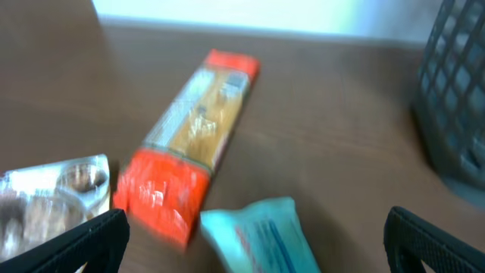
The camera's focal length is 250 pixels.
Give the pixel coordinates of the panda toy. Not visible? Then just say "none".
none
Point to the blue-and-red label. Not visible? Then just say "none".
none
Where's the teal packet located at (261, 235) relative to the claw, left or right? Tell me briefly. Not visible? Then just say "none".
right
